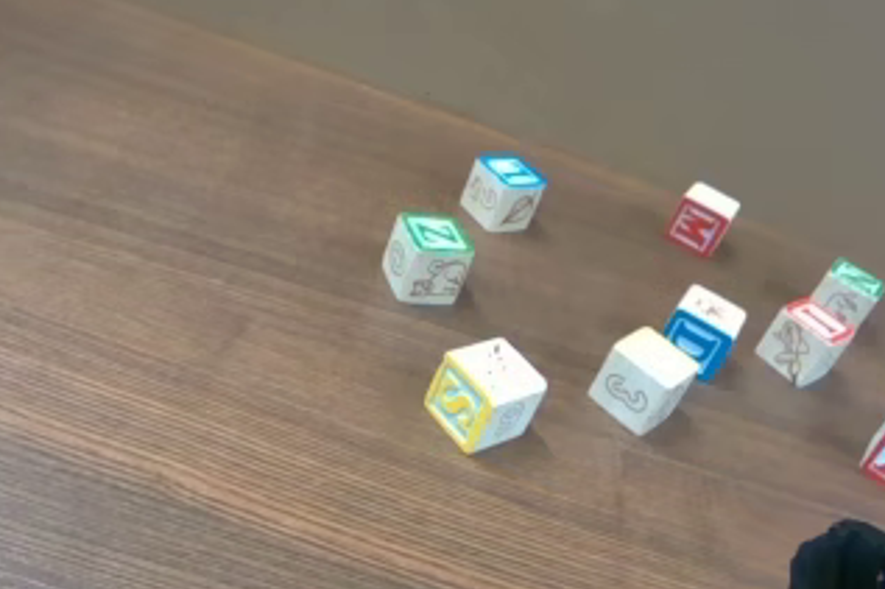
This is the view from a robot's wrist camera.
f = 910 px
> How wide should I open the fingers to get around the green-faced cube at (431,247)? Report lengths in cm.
About 4.1 cm, judging by the image.
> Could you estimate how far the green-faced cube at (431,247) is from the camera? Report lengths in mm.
Depth: 403 mm.
